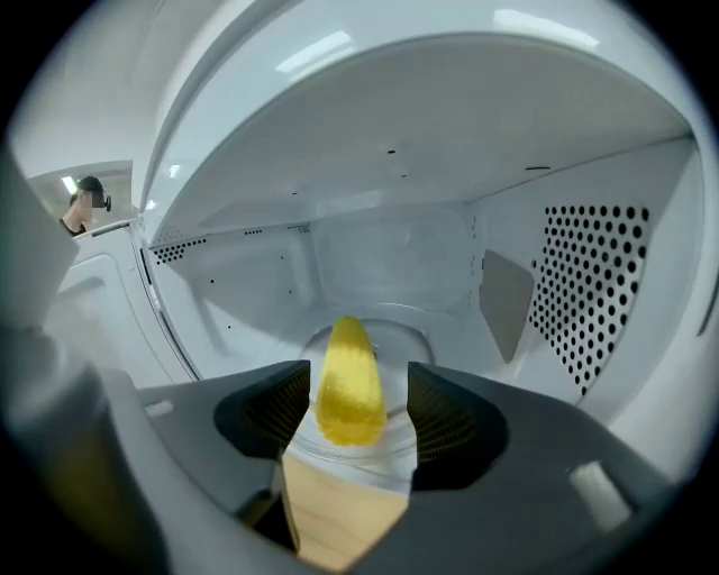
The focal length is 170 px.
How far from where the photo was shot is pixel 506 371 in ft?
0.313

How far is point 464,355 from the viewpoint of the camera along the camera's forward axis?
17.6 centimetres

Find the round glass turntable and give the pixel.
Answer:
[403,327]

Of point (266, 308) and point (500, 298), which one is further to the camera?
point (266, 308)

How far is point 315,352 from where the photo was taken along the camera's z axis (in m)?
0.229

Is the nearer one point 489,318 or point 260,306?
point 489,318

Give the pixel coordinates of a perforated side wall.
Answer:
[595, 281]

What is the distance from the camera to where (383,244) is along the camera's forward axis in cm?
28.1

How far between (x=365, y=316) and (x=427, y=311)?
0.105m

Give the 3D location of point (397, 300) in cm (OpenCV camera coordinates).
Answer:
(6.7, 2.9, 30.1)

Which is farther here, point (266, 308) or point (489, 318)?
point (266, 308)

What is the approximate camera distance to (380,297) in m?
0.313

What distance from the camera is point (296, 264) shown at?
31.0cm

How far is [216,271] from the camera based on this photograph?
0.575 feet

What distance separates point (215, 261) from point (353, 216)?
0.217m

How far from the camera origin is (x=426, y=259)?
261 millimetres

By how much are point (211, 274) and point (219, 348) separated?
0.092m

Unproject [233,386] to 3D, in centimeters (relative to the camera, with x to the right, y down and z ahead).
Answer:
(-4.4, 3.6, 4.5)

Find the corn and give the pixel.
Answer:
(351, 377)

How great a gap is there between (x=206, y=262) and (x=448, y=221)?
1.065ft
